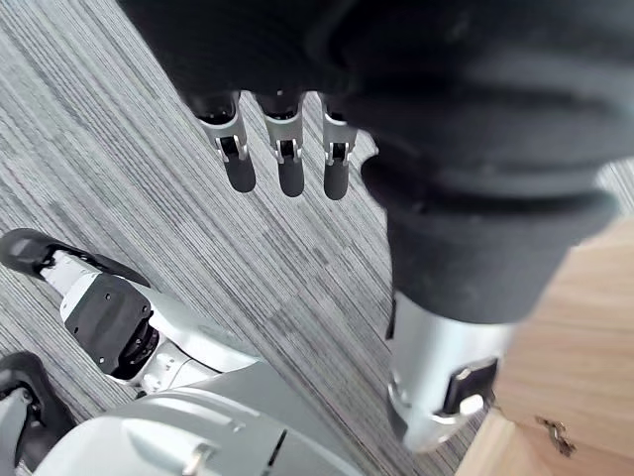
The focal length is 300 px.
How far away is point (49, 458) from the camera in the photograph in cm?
11.5

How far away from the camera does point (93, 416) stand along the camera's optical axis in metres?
0.455

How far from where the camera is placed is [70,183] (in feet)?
1.607

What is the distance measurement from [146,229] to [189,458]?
19.89 inches

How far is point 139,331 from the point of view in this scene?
0.253 metres

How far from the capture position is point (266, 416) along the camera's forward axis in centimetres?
15.7

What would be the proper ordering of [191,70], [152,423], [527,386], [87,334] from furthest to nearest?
[527,386] → [87,334] → [152,423] → [191,70]

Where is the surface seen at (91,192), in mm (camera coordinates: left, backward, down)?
(390, -500, -89)

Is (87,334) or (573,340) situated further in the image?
(573,340)

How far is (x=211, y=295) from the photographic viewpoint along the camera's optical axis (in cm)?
55.8

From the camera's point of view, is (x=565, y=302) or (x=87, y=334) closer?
(x=87, y=334)

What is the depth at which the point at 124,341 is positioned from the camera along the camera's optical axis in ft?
0.832

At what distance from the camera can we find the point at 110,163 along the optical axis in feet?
1.700

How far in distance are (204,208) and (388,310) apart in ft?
1.537

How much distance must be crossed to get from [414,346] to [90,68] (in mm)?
713

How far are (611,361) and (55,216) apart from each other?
3.063ft

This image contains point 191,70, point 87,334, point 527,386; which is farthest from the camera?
point 527,386

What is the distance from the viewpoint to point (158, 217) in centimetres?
53.7

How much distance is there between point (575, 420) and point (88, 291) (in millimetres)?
858

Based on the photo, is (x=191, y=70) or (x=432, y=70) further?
(x=191, y=70)

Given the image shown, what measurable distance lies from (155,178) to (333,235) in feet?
1.209

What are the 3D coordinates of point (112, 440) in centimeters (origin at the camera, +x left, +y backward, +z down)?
(8.3, -11.6, 7.5)

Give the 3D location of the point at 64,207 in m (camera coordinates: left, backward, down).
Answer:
(0.418, -0.481, -0.062)
